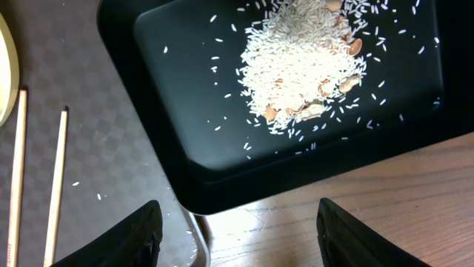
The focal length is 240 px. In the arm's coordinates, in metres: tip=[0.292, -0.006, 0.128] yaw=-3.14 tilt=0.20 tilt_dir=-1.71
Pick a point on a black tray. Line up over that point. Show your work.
Black tray: at (185, 111)
Spot straight below the gripper: (231, 135)
Offset right in the picture ≈ -0.042 m
Offset up in the picture ≈ 0.023 m
Picture right, in the arm's axes = (cos(yaw), sin(yaw)) = (cos(-3.14), sin(-3.14)) = (-1.000, -0.002)
Picture up, in the arm's axes = (-sin(yaw), cos(yaw)) = (0.002, -1.000)
Move = offset right × picture right + offset up × picture up = -0.042 × (-1.000, -0.002) + 0.023 × (0.002, -1.000) = (0.042, -0.023) m
Target = tip + move = (0.292, -0.006) + (0.042, -0.023) = (0.334, -0.029) m
Length of the move = √(0.042² + (-0.023)²) = 0.048 m
Lined up before the move (within 0.02 m)? 0.048 ≥ 0.02, so no
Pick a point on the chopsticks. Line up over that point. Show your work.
Chopsticks: at (18, 170)
Spot straight below the gripper: (231, 135)
Offset right in the picture ≈ -0.210 m
Offset up in the picture ≈ -0.037 m
Picture right, in the arm's axes = (cos(yaw), sin(yaw)) = (cos(-3.14), sin(-3.14)) = (-1.000, -0.002)
Picture up, in the arm's axes = (-sin(yaw), cos(yaw)) = (0.002, -1.000)
Move = offset right × picture right + offset up × picture up = -0.210 × (-1.000, -0.002) + (-0.037) × (0.002, -1.000) = (0.210, 0.037) m
Target = tip + move = (0.292, -0.006) + (0.210, 0.037) = (0.502, 0.031) m
Length of the move = √(0.210² + 0.037²) = 0.213 m
Lined up before the move (within 0.02 m)? 0.213 ≥ 0.02, so no
